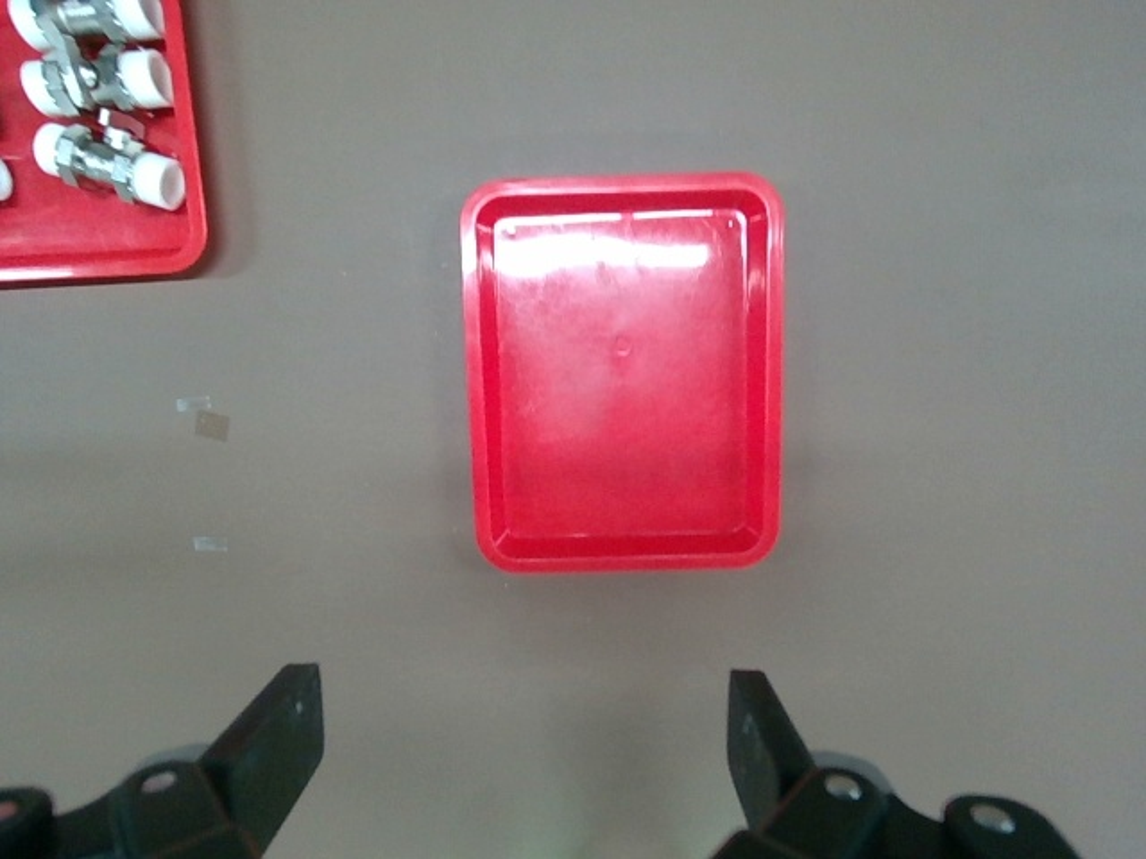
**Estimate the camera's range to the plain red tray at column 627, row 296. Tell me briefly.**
The plain red tray at column 627, row 296 is at a depth of 60.1 cm.

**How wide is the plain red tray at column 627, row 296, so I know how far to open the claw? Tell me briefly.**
Width-wise, the plain red tray at column 627, row 296 comes in at 26.3 cm.

